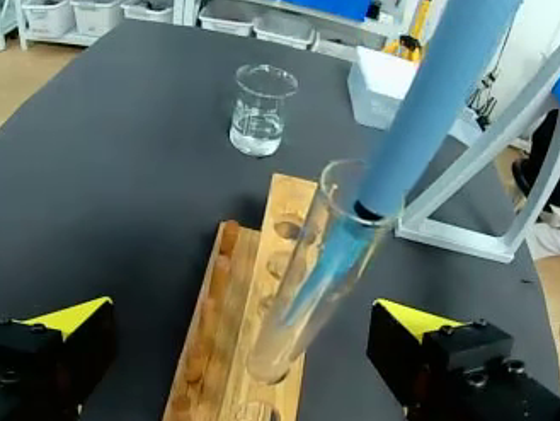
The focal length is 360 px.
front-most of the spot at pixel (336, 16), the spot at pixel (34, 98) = the spot at pixel (34, 98)
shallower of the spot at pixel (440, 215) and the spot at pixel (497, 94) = the spot at pixel (440, 215)
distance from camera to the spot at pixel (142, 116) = 15.7 in
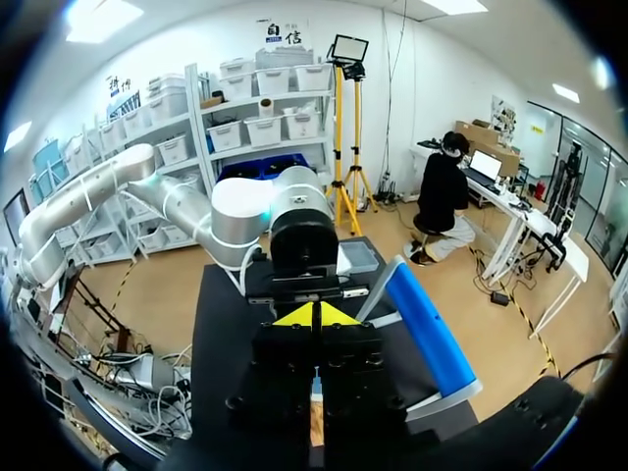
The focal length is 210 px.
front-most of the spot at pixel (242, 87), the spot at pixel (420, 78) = the spot at pixel (242, 87)
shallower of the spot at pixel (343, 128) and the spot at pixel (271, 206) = the spot at pixel (271, 206)
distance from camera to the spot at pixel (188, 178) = 65.5 in
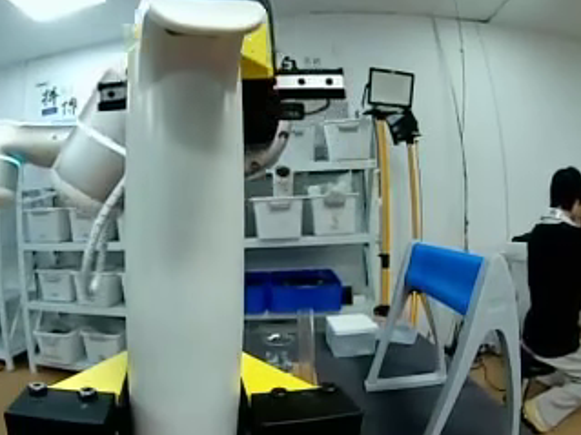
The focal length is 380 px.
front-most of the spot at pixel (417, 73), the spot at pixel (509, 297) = the spot at pixel (509, 297)
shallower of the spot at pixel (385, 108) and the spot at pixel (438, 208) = the spot at pixel (385, 108)
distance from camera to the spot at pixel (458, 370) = 14.5 in
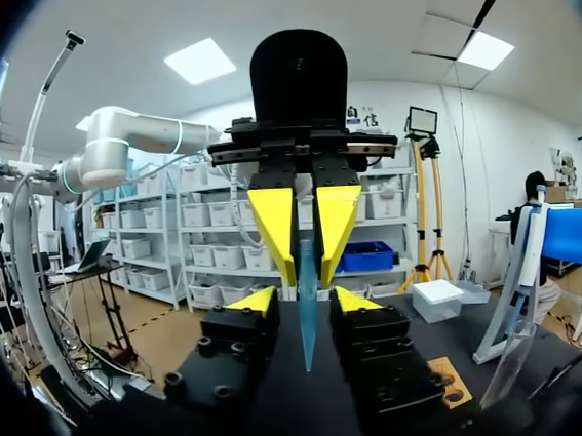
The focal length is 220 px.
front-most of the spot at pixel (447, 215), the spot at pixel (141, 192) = the spot at pixel (447, 215)
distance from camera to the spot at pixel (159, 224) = 86.5 in
